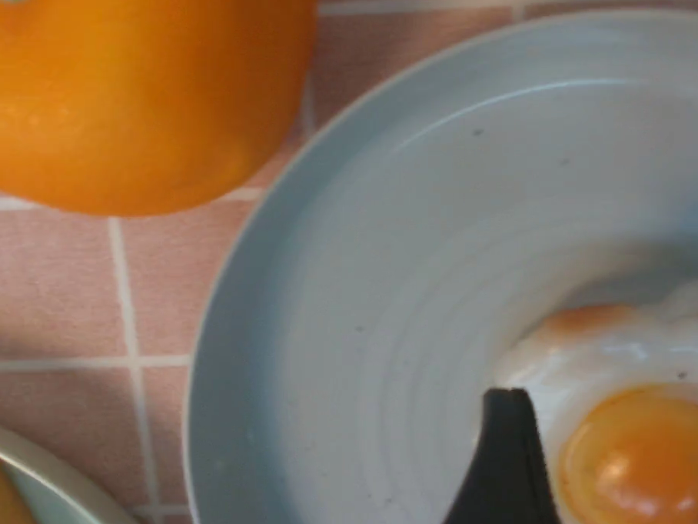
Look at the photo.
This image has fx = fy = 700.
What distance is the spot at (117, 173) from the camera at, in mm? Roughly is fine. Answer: 121
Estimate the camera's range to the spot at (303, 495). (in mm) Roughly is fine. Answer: 176
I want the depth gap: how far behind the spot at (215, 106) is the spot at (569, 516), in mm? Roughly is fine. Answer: 39
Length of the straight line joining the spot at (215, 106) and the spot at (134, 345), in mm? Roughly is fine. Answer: 83
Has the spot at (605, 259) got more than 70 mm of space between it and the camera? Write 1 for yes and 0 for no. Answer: 1
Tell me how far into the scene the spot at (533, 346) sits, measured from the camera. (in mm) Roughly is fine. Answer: 159
